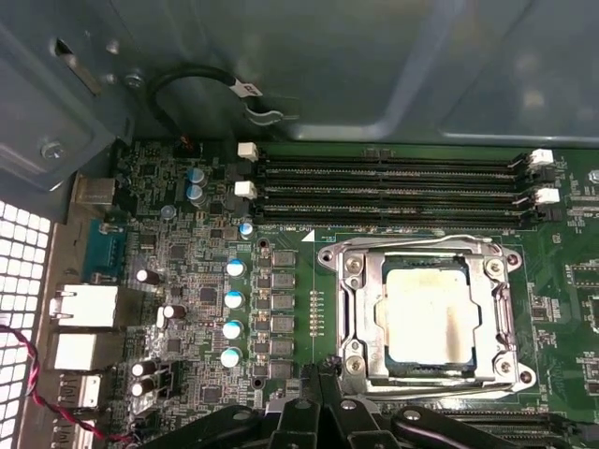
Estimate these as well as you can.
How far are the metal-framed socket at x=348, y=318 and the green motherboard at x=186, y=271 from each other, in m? 0.083
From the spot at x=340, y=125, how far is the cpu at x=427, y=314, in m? 0.105
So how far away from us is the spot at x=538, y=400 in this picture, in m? 0.173
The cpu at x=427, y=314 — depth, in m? 0.174
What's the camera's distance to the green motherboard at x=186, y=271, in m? 0.186
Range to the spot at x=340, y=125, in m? 0.197
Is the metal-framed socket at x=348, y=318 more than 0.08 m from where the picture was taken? yep
